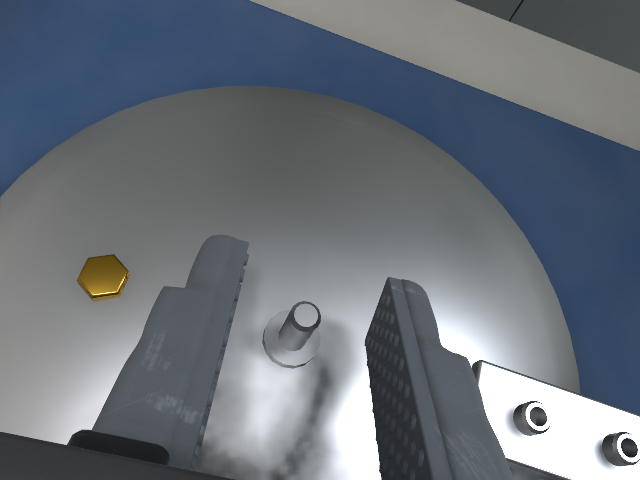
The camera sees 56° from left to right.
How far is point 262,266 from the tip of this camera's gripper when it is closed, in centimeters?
3.0

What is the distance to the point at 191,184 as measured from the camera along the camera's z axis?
0.617ft

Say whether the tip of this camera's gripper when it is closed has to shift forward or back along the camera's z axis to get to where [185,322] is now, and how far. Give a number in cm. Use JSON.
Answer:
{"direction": "back", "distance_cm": 4.5}

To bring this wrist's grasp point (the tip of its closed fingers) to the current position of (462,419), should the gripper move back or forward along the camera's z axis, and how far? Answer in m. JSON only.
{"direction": "back", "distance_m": 0.048}

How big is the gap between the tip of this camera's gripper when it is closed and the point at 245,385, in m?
0.033

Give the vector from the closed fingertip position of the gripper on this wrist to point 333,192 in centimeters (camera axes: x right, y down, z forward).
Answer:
(0.7, -2.9, 4.5)

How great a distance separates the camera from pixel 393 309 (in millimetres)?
136

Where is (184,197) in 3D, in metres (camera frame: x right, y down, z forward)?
(-0.042, -0.013, 0.185)

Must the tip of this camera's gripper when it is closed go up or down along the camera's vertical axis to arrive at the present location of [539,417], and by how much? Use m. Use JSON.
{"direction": "down", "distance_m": 0.038}

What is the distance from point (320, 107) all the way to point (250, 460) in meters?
0.122

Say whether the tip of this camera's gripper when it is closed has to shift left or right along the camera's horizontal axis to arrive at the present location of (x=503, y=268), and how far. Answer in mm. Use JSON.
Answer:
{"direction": "right", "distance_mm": 64}

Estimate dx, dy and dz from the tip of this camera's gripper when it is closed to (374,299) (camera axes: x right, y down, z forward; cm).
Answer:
(1.9, 0.5, 2.9)

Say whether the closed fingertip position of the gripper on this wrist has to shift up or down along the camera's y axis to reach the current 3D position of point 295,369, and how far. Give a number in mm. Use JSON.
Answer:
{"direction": "down", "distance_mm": 23}

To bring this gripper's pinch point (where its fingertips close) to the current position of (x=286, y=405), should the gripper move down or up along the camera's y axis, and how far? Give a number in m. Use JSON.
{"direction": "down", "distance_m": 0.032}

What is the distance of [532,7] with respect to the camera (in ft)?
3.692

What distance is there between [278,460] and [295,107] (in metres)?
0.118

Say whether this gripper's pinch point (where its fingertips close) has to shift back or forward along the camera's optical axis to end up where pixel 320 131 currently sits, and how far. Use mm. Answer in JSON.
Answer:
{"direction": "forward", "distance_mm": 57}

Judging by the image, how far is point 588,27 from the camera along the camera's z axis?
1.128 meters

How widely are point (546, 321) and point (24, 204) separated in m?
0.168

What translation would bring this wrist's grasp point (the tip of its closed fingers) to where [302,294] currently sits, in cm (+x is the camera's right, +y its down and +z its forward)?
(-0.2, 0.3, 2.5)
